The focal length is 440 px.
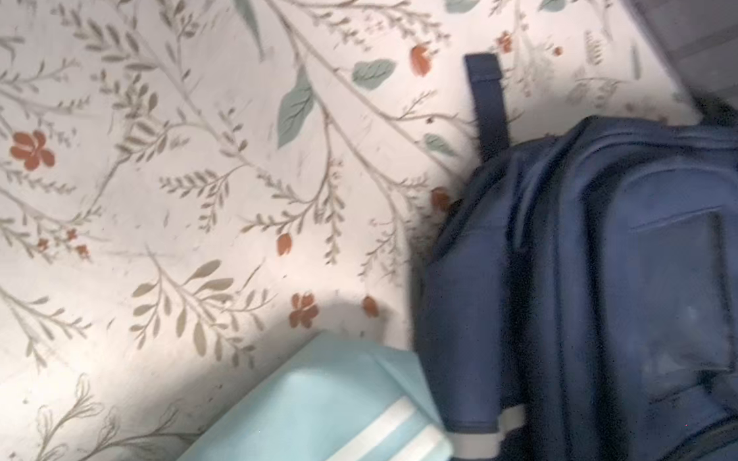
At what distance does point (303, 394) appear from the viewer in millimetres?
170

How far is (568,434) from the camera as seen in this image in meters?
0.216

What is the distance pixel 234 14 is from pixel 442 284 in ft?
0.500

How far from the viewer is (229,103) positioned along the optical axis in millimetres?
198

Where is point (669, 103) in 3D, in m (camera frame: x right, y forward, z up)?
(0.242, 0.427, 0.095)

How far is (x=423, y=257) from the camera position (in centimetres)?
25.7

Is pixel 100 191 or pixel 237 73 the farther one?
pixel 237 73

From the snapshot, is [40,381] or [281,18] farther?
[281,18]

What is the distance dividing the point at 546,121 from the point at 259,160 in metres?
0.213

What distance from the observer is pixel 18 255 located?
0.142m

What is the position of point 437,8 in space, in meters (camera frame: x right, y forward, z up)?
(0.037, 0.282, 0.120)

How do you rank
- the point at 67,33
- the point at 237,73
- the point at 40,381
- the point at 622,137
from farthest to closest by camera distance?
the point at 622,137 > the point at 237,73 > the point at 67,33 > the point at 40,381

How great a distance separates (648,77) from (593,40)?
2.90 inches

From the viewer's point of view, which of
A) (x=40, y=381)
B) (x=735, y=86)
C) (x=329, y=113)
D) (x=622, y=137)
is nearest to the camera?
(x=40, y=381)

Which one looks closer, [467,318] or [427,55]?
[467,318]

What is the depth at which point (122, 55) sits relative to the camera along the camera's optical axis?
17.3 cm

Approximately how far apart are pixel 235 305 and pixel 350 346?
2.12 inches

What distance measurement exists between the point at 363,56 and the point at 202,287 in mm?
142

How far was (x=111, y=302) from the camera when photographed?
15.9 cm

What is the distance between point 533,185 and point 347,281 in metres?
0.100

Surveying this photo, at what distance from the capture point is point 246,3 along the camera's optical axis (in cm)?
20.9

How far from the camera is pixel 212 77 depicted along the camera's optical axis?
0.195m

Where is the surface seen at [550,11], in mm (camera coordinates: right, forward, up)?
(119, 344, 138)
